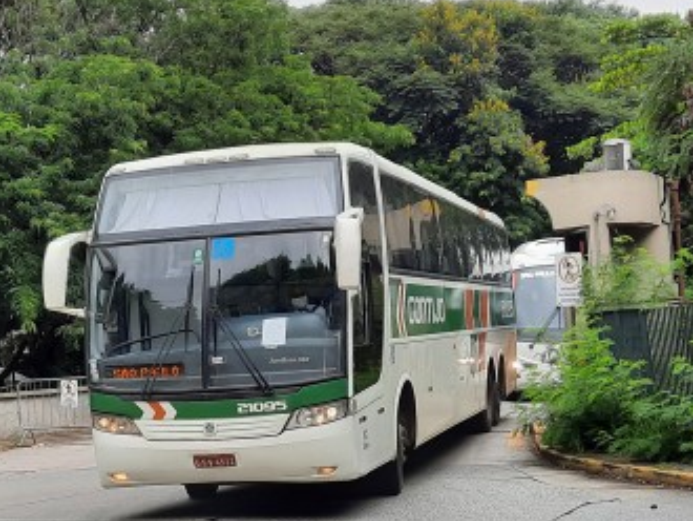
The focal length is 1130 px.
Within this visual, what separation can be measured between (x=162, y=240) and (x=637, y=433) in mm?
6429

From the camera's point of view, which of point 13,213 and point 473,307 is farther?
point 13,213

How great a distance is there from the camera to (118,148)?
28.7 metres

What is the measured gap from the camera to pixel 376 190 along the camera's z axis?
12199 millimetres

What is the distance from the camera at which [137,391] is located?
10534 millimetres

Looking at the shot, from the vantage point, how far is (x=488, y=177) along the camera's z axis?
40.3 meters

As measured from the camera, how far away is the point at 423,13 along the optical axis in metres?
44.5

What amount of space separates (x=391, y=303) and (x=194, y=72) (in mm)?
21248

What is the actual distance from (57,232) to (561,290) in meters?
13.8

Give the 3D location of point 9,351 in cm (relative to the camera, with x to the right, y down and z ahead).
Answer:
(-970, 263, 3220)

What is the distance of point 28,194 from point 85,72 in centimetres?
416

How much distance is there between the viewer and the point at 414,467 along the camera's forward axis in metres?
14.9

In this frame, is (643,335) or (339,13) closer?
(643,335)

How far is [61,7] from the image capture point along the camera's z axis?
35.5 meters

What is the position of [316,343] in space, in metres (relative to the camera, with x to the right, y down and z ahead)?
(-0.28, 0.77, 10.50)

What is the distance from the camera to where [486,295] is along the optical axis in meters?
19.1

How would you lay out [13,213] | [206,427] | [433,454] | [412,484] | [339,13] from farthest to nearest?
[339,13] > [13,213] > [433,454] > [412,484] > [206,427]

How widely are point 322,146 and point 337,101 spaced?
22.4m

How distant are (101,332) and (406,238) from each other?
4.11 meters

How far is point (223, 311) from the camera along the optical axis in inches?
416

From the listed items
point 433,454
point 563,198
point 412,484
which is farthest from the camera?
point 563,198

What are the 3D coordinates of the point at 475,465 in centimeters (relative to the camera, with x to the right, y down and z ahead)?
(169, 268, 1472)

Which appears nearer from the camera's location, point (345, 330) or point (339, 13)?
point (345, 330)
